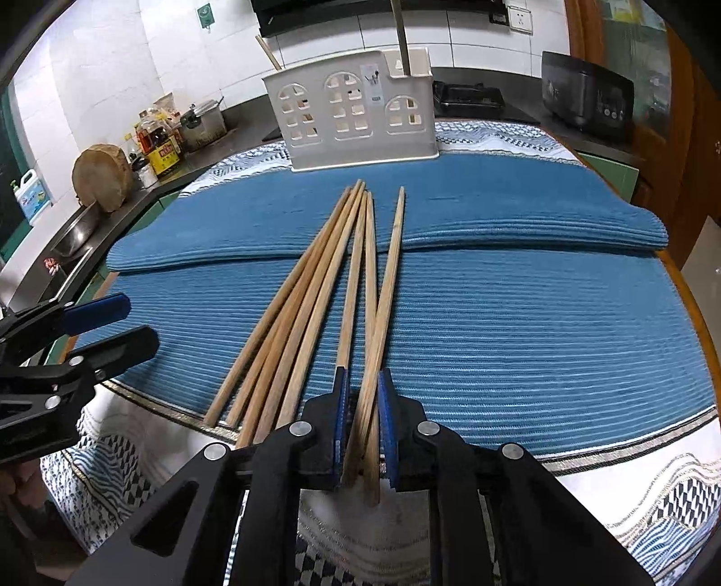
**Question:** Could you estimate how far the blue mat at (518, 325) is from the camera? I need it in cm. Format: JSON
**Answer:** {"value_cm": 14.5}

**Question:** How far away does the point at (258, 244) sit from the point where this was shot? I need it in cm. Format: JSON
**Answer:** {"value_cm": 22.5}

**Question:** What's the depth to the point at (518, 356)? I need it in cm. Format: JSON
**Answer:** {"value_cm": 13.3}

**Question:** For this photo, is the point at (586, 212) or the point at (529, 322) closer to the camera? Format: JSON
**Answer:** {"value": "point at (529, 322)"}

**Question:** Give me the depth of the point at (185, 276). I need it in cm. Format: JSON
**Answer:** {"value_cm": 24.0}

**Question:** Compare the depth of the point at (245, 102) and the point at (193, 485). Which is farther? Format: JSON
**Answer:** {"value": "point at (245, 102)"}

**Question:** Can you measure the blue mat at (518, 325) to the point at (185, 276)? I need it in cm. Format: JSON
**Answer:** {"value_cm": 28.9}

